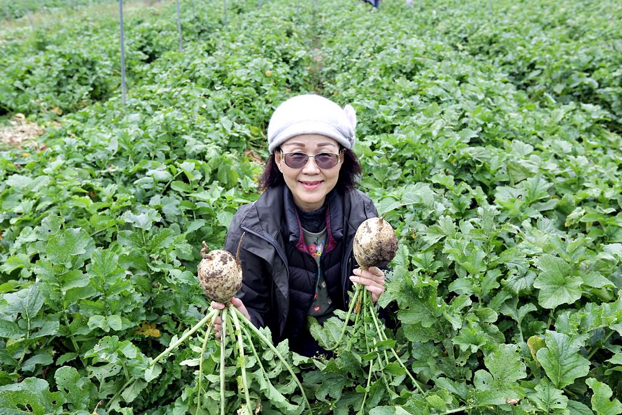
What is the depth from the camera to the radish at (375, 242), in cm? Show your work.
Edge pixels: (376, 217), (376, 267)
Actual span across the line of sight ~ 17.4 cm
Span in the image = 267 - 217 = 50 px
Focal length ~ 470 px
Depth = focal length * actual span / span in the image = 470 * 17.4 / 50 = 163.6 cm
